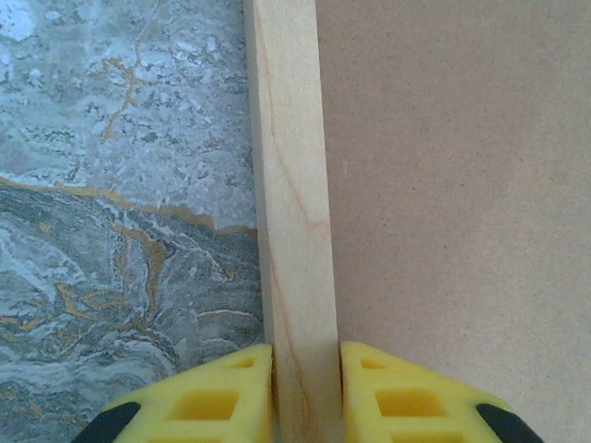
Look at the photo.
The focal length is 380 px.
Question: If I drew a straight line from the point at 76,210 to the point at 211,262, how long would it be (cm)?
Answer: 3.4 cm.

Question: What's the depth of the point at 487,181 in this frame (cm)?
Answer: 11.2 cm.

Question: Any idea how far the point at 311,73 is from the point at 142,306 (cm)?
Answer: 6.9 cm.

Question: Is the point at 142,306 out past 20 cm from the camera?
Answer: Nope.

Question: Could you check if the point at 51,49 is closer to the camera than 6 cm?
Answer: Nope.

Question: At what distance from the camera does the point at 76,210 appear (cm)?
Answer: 8.9 cm.

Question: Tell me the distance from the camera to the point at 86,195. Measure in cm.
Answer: 9.0 cm.

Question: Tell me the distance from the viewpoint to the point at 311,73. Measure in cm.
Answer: 8.8 cm.

